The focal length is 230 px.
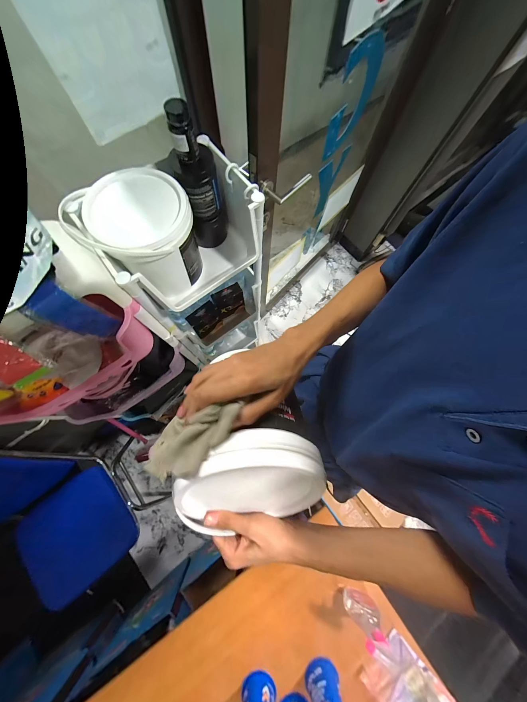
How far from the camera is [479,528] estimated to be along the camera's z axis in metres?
0.198

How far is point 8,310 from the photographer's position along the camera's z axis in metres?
0.328

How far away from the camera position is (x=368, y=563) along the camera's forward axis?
312 millimetres

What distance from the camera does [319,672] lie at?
610 mm

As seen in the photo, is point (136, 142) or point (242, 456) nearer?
point (242, 456)

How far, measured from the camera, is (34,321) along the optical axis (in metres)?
0.349

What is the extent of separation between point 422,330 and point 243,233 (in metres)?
0.555

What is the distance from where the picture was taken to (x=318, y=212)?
4.454ft

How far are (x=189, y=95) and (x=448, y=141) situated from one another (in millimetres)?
1277

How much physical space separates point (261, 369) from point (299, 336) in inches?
3.53

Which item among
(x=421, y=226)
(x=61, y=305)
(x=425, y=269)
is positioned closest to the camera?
(x=425, y=269)

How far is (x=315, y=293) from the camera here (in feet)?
6.358

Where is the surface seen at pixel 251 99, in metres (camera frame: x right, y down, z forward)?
(-0.027, -0.553, 0.495)

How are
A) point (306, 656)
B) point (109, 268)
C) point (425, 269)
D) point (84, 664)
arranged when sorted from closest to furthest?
point (425, 269) → point (109, 268) → point (306, 656) → point (84, 664)

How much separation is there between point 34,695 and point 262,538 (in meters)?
1.786

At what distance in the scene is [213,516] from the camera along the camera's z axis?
0.318m

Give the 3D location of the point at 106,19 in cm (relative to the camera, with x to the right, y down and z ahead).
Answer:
(-25.8, -54.7, 37.1)

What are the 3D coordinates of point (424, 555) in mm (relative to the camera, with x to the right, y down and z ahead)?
(222, 283, 311)

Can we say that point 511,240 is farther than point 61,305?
No

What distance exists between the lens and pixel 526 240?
0.552 feet

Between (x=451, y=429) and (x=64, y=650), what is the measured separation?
2112mm

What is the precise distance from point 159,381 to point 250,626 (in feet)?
2.642

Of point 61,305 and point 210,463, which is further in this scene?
point 61,305
